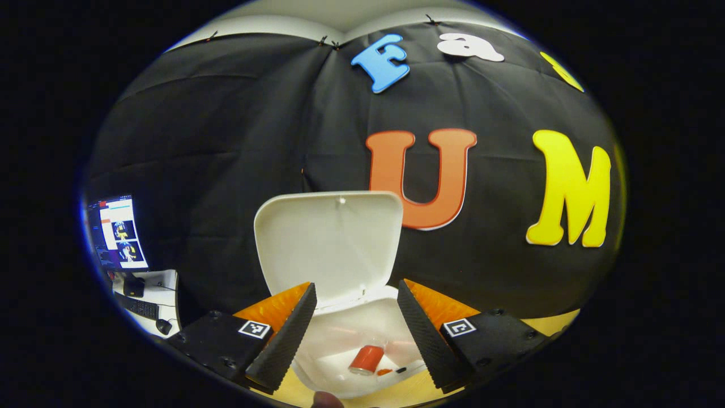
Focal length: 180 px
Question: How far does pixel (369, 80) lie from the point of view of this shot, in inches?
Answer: I'd say 20.2 inches.

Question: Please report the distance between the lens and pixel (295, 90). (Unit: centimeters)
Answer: Around 57.1 centimeters.

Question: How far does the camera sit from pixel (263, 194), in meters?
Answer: Its depth is about 0.592 meters.

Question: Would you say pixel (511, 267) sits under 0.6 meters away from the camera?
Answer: Yes.

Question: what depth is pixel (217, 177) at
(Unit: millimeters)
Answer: 493 millimeters from the camera.

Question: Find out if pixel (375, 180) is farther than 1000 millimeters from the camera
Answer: No.

